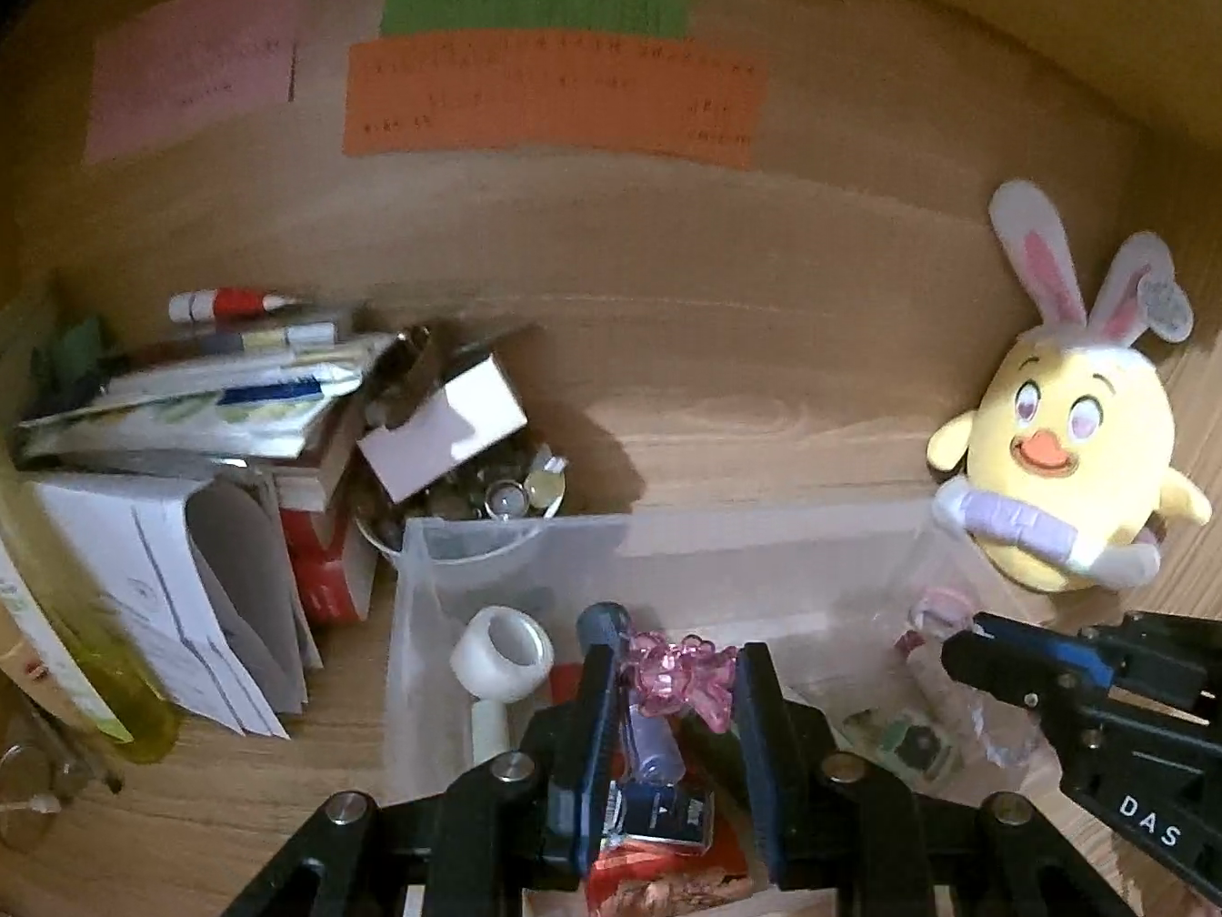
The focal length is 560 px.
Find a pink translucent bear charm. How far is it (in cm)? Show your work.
Pixel: (681, 689)
Opposite edges: (676, 715), (684, 637)
Apparent size = √((684 - 676)² + (715 - 637)²) = 78 px
Actual size ≈ 1.9 cm
Distance from the camera = focal length × actual size / apparent size = 560 × 1.9 / 78 = 13.6 cm
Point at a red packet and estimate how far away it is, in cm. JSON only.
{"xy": [663, 889], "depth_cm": 15.4}
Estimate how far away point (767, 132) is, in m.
0.24
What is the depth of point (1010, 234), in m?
0.28
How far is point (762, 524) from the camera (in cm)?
24.9
